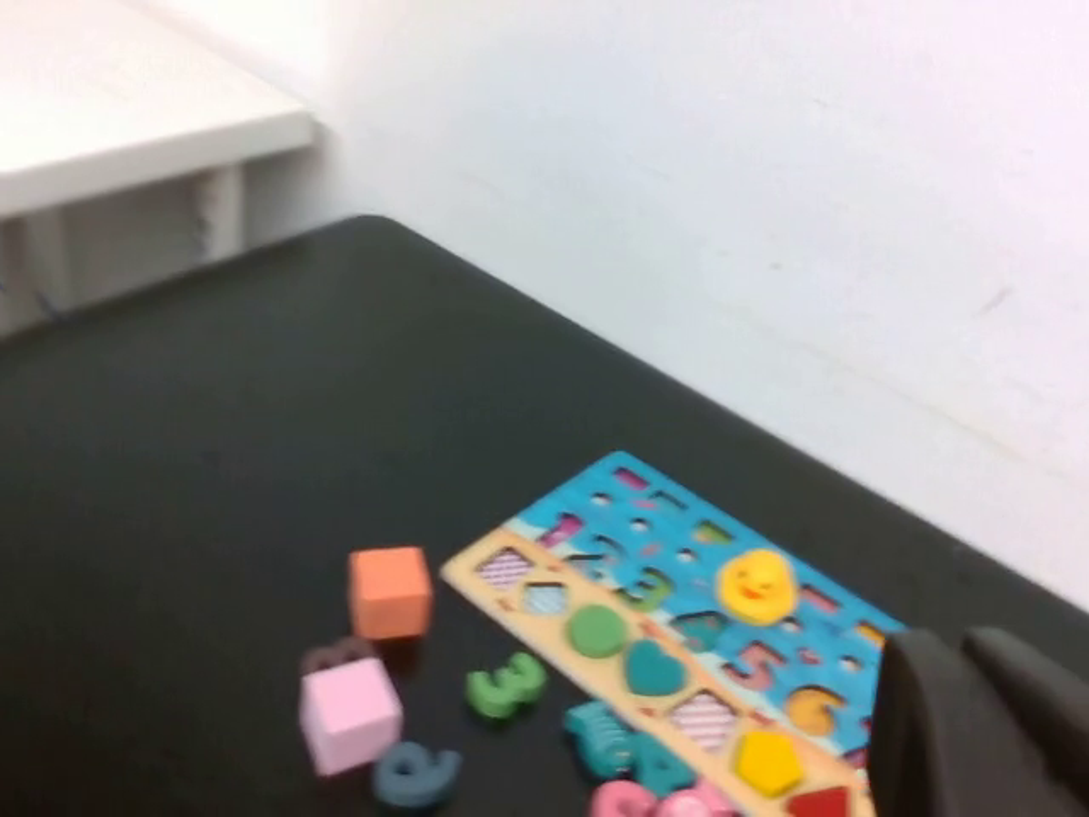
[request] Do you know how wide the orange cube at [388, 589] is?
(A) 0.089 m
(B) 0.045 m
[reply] (B) 0.045 m
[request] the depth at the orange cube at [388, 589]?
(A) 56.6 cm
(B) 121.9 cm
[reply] (A) 56.6 cm
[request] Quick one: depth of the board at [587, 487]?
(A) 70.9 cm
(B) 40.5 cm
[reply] (A) 70.9 cm
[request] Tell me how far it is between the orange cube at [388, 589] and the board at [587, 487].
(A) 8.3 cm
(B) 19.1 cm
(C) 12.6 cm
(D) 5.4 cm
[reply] (B) 19.1 cm
